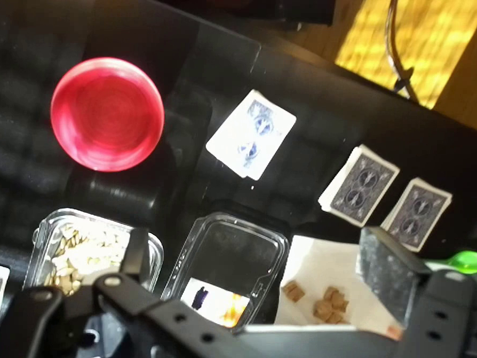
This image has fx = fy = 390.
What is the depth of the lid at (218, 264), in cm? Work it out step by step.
True size ~ 13.6 cm
Opposite edges: (182, 248), (270, 288)
Size in pixels = sqrt((270 - 182)**2 + (288 - 248)**2) = 97 px
Depth = focal length * true size / size in pixels = 390 * 13.6 / 97 = 54.7 cm
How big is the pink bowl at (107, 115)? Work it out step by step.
True size ~ 12.5 cm
Opposite edges: (66, 73), (148, 155)
Size in pixels = sqrt((148 - 66)**2 + (155 - 73)**2) = 116 px
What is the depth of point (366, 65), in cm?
119.1
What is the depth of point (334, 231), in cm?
52.6
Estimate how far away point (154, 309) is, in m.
0.10
